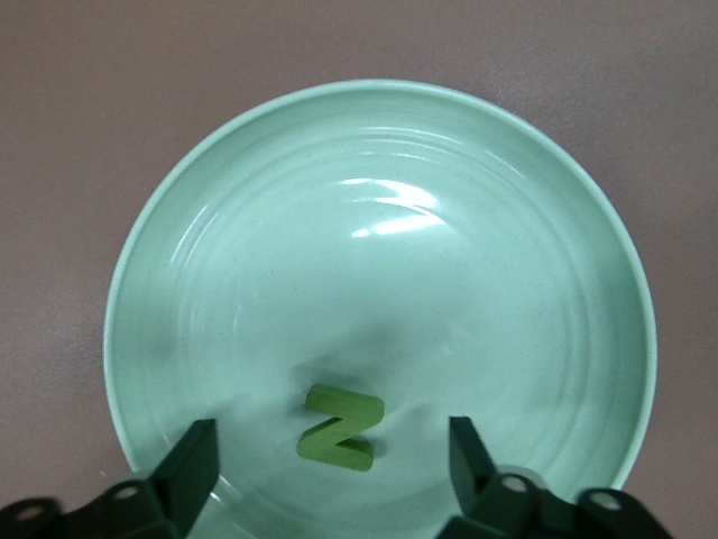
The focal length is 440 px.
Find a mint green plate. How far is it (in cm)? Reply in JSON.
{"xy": [387, 240], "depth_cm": 17.3}
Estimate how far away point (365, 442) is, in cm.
17.7
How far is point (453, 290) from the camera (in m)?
0.17
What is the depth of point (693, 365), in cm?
17.3
